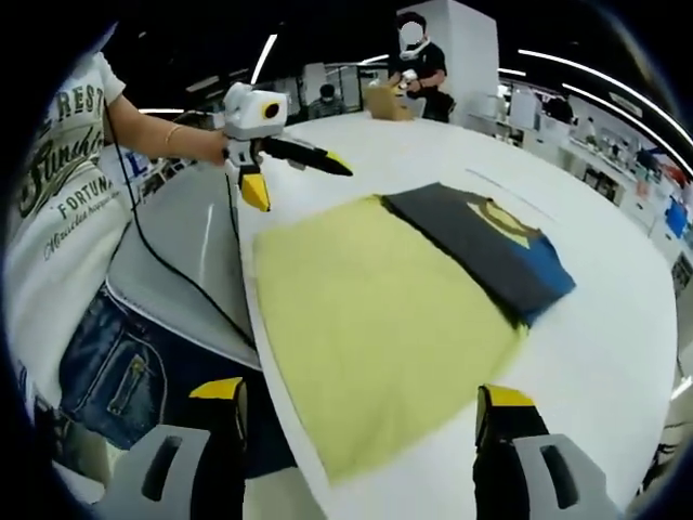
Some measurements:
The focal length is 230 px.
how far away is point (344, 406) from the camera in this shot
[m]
0.177 meters
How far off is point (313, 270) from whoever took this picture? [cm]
29.5 centimeters
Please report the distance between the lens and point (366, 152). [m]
0.654 meters
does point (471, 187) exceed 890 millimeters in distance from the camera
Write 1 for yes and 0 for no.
0
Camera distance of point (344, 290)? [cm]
26.7 centimeters
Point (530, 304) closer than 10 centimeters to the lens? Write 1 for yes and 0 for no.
0
